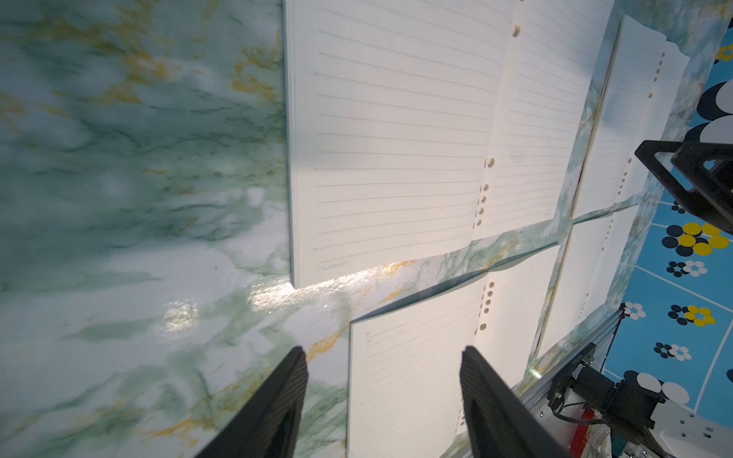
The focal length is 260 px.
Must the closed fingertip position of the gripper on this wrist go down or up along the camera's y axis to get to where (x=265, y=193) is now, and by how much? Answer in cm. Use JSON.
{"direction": "up", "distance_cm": 6.0}

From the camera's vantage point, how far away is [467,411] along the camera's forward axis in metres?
0.086

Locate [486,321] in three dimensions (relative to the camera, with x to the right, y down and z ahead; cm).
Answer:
(11.6, 10.6, 27.5)

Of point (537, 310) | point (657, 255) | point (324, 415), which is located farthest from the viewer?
point (657, 255)

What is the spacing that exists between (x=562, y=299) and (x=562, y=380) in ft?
0.790

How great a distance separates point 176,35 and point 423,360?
0.833 ft

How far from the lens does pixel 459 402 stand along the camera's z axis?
0.294 metres

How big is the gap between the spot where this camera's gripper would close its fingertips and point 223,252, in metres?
0.083

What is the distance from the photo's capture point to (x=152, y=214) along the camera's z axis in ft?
0.330

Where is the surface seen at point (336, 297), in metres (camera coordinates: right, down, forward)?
(-0.026, 0.048, 0.161)

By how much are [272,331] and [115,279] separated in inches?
2.81

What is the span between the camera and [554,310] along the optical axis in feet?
1.286

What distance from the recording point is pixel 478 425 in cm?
8.1

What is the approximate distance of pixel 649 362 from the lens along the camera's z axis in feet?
2.320

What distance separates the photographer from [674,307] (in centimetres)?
65.6

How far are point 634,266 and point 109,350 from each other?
95.0cm

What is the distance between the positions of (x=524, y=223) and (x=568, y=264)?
0.557 ft

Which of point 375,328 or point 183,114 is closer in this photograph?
point 183,114

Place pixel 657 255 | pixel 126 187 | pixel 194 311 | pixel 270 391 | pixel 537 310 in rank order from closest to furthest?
pixel 270 391 < pixel 126 187 < pixel 194 311 < pixel 537 310 < pixel 657 255

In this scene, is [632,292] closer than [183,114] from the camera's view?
No

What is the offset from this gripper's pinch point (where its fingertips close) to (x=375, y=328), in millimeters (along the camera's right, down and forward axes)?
(-2, 25, 89)

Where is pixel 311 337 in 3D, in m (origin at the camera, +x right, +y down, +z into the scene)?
(-0.041, 0.070, 0.159)

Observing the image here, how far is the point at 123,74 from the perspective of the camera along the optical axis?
8.6 centimetres

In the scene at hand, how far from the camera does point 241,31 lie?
10.0cm

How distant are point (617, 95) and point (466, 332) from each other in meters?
0.320

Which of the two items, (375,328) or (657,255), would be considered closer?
(375,328)

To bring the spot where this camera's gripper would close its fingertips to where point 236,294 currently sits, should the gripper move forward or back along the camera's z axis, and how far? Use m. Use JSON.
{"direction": "forward", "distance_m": 0.031}
